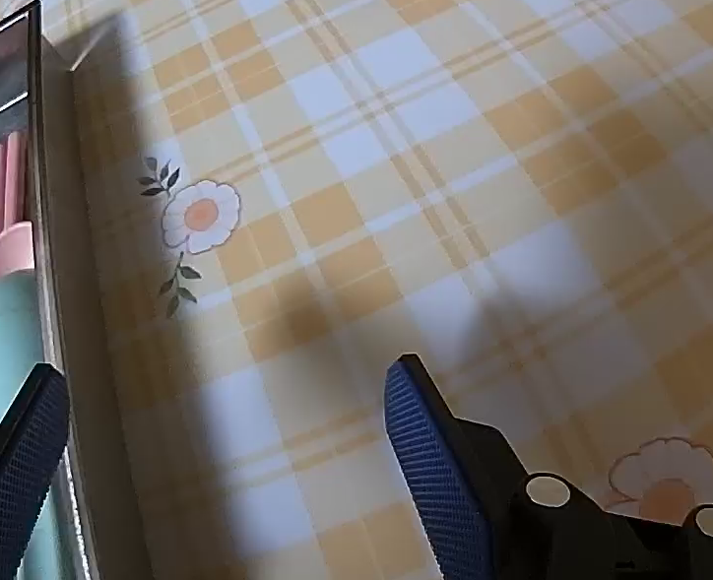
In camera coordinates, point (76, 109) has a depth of 0.247 m.
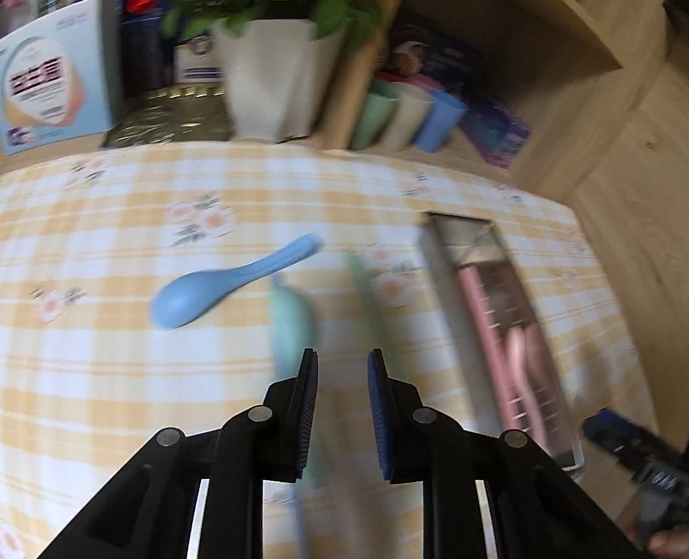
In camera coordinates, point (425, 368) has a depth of 0.237 m.
